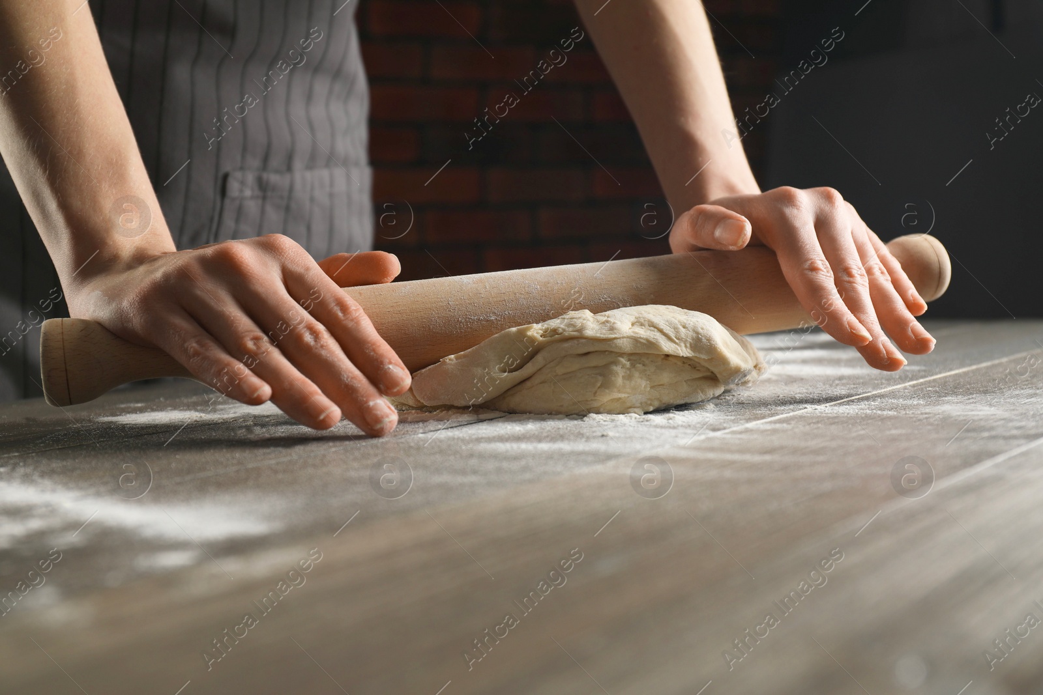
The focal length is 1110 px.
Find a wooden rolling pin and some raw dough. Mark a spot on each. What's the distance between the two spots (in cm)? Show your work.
Wooden rolling pin: at (503, 303), depth ≈ 51.7 cm
Raw dough: at (592, 364), depth ≈ 49.7 cm
Gap across the image ≈ 4.9 cm
Depth gap = 51.7 − 49.7 = 2.0 cm
Total distance = √(gap across the image² + depth gap²) = √(4.9² + 2.0²) = 5.3 cm
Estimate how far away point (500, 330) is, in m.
0.517
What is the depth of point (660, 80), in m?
0.661
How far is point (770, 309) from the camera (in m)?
0.557
